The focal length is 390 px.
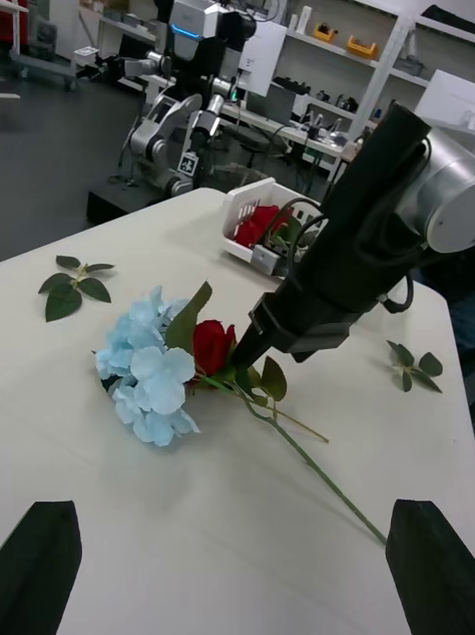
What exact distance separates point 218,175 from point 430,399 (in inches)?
142.72

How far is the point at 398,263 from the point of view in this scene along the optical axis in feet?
1.076

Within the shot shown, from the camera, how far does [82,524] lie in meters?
0.322

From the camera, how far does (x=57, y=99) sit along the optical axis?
14.709 feet

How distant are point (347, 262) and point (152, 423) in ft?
0.789

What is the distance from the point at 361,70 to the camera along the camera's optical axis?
4872 millimetres

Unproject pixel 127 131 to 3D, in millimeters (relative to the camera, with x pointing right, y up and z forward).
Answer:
(-1215, 2059, 4324)

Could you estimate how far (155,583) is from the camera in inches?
11.97

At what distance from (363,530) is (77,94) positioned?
5963mm

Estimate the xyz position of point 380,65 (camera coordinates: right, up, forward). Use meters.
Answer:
(1.723, 3.042, 4.695)

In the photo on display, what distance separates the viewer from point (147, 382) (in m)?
0.353

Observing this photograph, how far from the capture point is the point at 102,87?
230.87 inches

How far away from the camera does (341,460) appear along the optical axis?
463 millimetres

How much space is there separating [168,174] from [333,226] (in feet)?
7.052

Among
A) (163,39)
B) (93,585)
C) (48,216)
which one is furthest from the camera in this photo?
(48,216)

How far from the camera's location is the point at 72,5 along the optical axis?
5748 mm

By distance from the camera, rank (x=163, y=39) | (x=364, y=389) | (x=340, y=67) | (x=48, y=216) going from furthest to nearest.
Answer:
(x=340, y=67) > (x=48, y=216) > (x=163, y=39) > (x=364, y=389)

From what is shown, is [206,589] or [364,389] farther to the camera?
[364,389]

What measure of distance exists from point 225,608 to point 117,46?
7374 mm

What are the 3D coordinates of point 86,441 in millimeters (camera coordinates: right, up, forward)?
(-147, -122, 382)

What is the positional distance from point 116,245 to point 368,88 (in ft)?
17.385

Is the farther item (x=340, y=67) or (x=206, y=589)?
(x=340, y=67)

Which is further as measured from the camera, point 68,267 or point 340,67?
point 340,67
